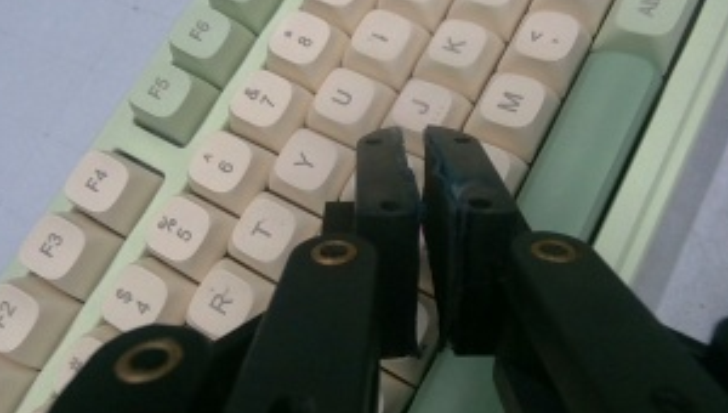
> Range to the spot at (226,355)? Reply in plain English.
The camera is 67 mm from the spot at (226,355).
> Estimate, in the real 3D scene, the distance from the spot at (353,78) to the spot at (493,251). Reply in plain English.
Straight line: 84 mm.
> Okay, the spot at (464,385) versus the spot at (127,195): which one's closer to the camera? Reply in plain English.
Going with the spot at (464,385).
